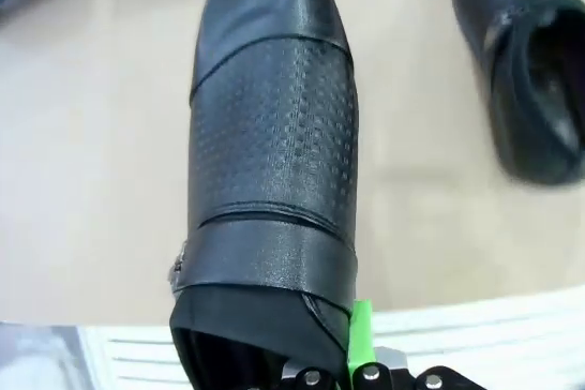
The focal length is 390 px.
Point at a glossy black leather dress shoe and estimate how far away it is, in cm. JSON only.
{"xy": [266, 269], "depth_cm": 11.2}
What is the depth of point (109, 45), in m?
0.305
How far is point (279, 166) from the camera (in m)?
0.124
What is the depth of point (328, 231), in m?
0.124
